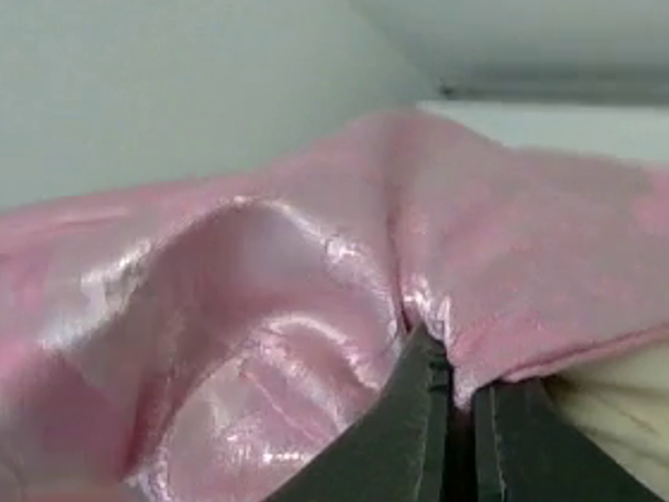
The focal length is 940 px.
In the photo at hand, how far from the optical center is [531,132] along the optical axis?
0.828 m

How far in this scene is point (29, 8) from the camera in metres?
0.812

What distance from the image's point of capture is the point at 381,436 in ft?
0.327

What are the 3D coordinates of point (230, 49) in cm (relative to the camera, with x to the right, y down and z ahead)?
(-9.7, -19.3, 91.1)

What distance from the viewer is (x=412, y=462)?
0.302ft

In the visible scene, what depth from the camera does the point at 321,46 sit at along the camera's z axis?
96.3cm

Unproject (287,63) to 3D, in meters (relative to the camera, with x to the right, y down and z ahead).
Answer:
(-0.044, -0.187, 0.946)

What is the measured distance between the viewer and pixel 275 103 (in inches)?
37.18

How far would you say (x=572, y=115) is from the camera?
0.801 metres

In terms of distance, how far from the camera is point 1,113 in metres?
0.817

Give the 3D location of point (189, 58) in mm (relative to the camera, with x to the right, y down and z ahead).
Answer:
(-132, -179, 893)

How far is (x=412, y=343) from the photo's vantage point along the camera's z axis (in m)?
0.135
